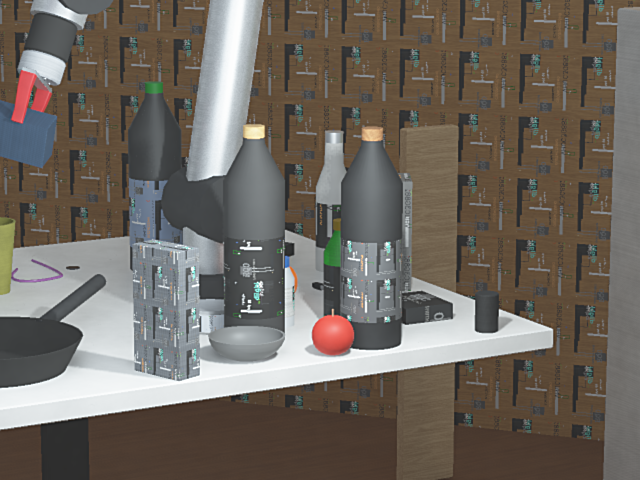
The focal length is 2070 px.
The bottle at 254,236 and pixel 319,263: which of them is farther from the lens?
Pixel 319,263.

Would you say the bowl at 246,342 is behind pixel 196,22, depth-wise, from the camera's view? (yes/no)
No.

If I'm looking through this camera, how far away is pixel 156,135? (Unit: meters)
Approx. 3.36 m.

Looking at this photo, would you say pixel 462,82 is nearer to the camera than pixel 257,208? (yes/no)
No.

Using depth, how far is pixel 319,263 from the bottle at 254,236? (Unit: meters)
Approx. 0.52 m.

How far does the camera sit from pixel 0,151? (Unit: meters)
Approx. 3.05 m.

